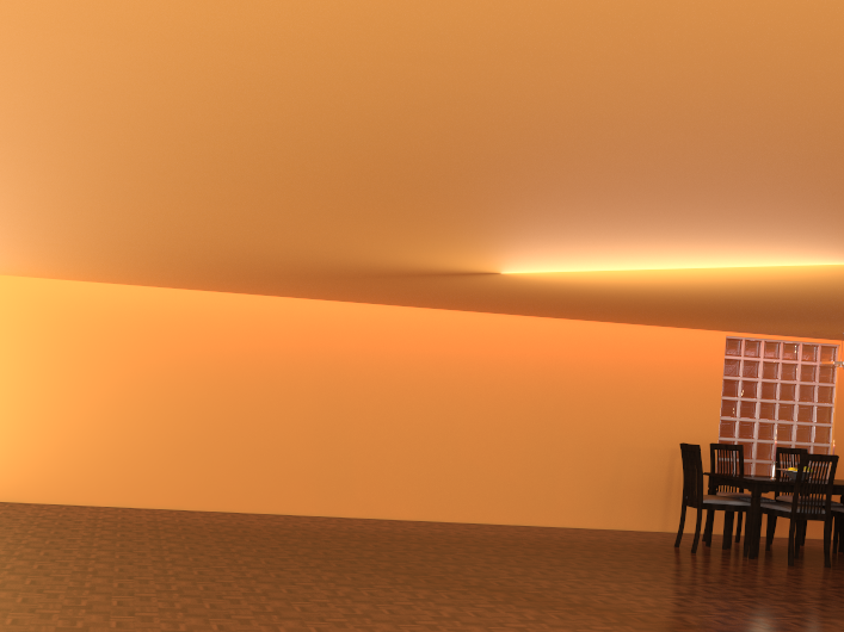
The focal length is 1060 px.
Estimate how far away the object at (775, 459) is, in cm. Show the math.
Endpoints: (775, 442), (775, 479)
Physical span ≈ 27.2 cm
Span in pixels = 479 - 442 = 37 px
Distance from the camera = focal length · physical span / span in pixels = 1060 · 27.2 / 37 = 779.2 cm
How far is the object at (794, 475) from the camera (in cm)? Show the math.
Endpoints: (774, 479), (818, 474)
Physical span ≈ 33.9 cm
Span in pixels = √((818 - 774)² + (479 - 474)²) = 44 px
Distance from the camera = focal length · physical span / span in pixels = 1060 · 33.9 / 44 = 816.7 cm
